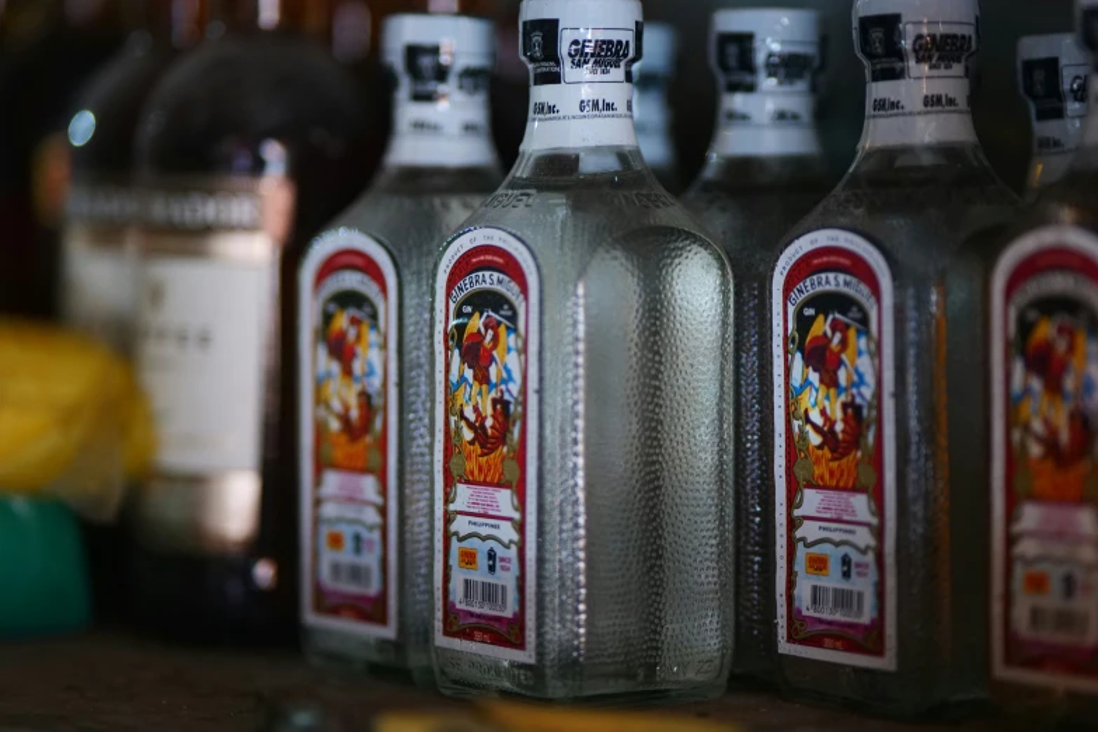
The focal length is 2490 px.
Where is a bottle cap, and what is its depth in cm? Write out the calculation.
Pixel: (436, 42)
Opposite edges: (382, 44), (494, 39)
Apparent size = sqrt((494 - 382)**2 + (44 - 39)**2) = 112 px
Real size ~ 3.2 cm
Depth = focal length * real size / apparent size = 2490 * 3.2 / 112 = 71.1 cm
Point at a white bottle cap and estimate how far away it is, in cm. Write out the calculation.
Pixel: (1053, 100)
Opposite edges: (1053, 34), (1053, 181)
Apparent size = 181 - 34 = 147 px
Real size ~ 4.0 cm
Depth = focal length * real size / apparent size = 2490 * 4.0 / 147 = 67.8 cm
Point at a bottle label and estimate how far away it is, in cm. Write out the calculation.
Pixel: (835, 452)
Opposite edges: (830, 229), (839, 662)
Apparent size = sqrt((839 - 830)**2 + (662 - 229)**2) = 433 px
Real size ~ 11.4 cm
Depth = focal length * real size / apparent size = 2490 * 11.4 / 433 = 65.6 cm
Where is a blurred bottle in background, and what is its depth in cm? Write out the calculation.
Pixel: (752, 233)
Opposite edges: (752, 676), (763, 9)
Apparent size = sqrt((763 - 752)**2 + (676 - 9)**2) = 667 px
Real size ~ 18.9 cm
Depth = focal length * real size / apparent size = 2490 * 18.9 / 667 = 70.6 cm
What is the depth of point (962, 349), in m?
0.639
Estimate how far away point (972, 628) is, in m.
0.640
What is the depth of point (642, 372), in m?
0.660
